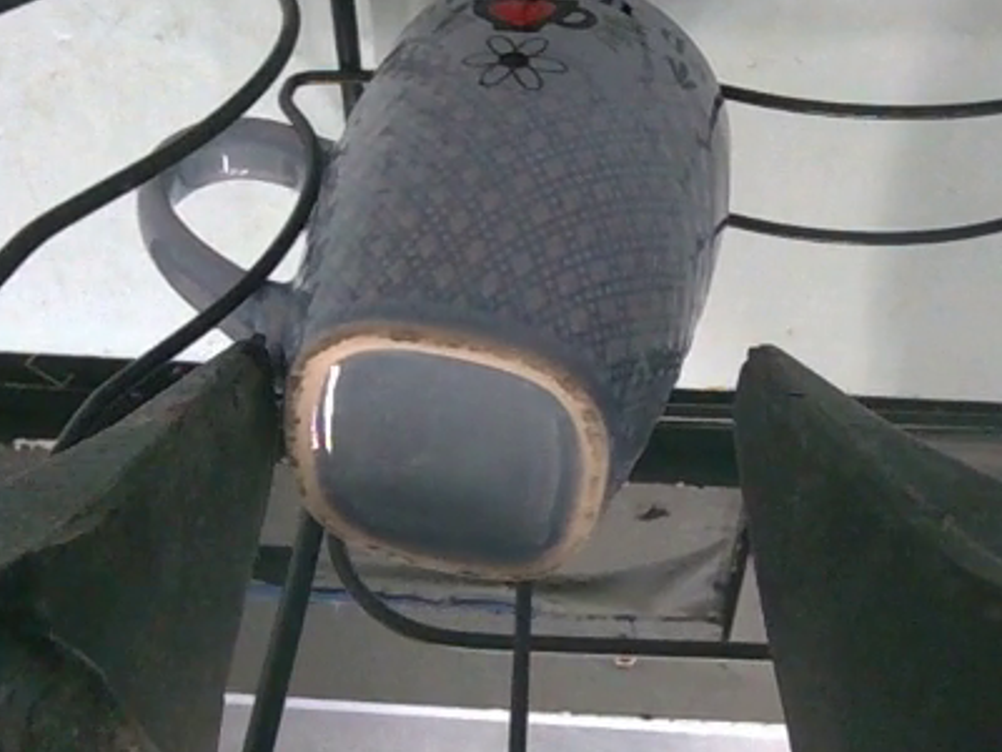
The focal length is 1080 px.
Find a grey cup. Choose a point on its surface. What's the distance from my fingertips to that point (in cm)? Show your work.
Where the fingertips would meet: at (503, 369), depth ≈ 14.9 cm
Grey cup: at (479, 327), depth ≈ 13.1 cm
Forward = object depth − fingertip depth = 13.1 − 14.9 = -1.8 cm
Right of the fingertips ≈ -0.3 cm
Down from the fingertips ≈ -0.7 cm
Straight-line distance = √(forward² + right² + down²) = √((-1.8)² + (-0.3)² + (-0.7)²) = 2.0 cm
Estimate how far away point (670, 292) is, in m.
0.15
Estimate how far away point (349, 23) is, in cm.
22.4
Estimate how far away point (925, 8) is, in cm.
22.2
